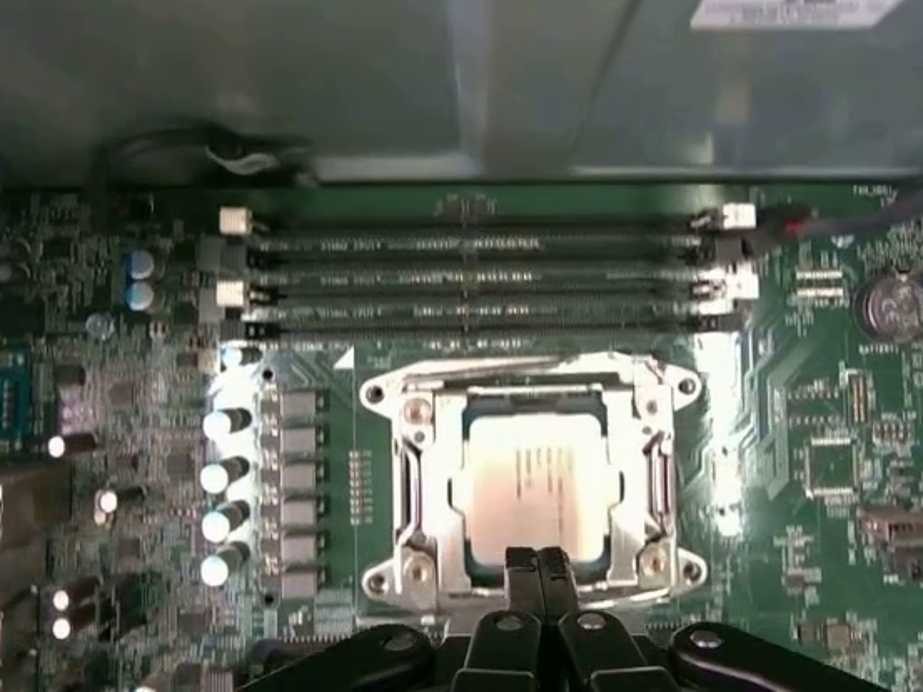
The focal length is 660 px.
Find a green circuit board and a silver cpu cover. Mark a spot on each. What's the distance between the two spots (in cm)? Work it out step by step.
Green circuit board: pixel (820, 421), depth ≈ 20.3 cm
Silver cpu cover: pixel (534, 451), depth ≈ 19.0 cm
Gap in the image plane ≈ 8.9 cm
Depth gap = 20.3 - 19.0 = 1.3 cm
Straight-line distance = √(gap in the image plane² + depth gap²) = √(8.9² + 1.3²) = 9.0 cm
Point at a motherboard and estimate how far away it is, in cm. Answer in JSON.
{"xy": [279, 416], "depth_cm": 19.5}
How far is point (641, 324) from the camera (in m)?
0.201
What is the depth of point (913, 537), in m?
0.190
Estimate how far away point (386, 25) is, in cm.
11.1
